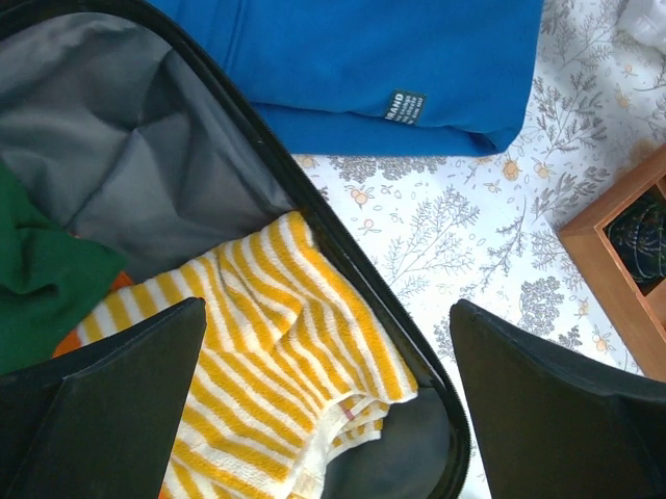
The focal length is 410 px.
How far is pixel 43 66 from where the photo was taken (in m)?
0.255

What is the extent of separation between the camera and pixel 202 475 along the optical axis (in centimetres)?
22.8

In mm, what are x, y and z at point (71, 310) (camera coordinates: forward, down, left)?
(233, 32, 154)

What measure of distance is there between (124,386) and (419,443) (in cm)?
24.9

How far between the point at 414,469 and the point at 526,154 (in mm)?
326

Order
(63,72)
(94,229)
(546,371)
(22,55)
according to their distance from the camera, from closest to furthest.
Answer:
(546,371), (22,55), (63,72), (94,229)

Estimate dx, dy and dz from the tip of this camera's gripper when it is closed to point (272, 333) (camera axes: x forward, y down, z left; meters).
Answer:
(0.126, 0.034, 0.039)

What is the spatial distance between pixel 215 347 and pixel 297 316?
0.191 feet

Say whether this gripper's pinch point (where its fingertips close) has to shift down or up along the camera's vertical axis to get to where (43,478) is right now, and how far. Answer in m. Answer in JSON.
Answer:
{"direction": "down", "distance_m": 0.020}

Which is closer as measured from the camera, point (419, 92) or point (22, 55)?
point (22, 55)

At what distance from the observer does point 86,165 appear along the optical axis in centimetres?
30.6

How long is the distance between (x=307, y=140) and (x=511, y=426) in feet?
0.979

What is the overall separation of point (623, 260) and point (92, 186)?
1.560 feet

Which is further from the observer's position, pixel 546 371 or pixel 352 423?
pixel 352 423

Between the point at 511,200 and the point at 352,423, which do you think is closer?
the point at 352,423

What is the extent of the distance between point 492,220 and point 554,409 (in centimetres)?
35.6

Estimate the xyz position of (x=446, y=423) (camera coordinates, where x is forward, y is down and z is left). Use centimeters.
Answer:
(27.6, 11.5, -7.6)

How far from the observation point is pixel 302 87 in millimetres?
315

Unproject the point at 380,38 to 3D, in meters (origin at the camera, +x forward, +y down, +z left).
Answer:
(0.328, -0.177, -0.036)

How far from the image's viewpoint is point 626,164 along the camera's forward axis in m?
0.450

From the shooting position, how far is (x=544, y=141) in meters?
0.428

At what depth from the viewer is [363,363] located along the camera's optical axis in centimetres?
28.2

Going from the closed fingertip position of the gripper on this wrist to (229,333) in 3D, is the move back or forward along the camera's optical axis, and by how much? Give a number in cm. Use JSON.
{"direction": "forward", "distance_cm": 11.2}

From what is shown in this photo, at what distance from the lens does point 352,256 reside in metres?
0.258

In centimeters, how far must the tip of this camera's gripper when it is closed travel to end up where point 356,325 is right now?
12.4

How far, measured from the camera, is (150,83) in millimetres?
279

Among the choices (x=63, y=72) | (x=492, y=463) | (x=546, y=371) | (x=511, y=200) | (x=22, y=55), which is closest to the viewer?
(x=546, y=371)
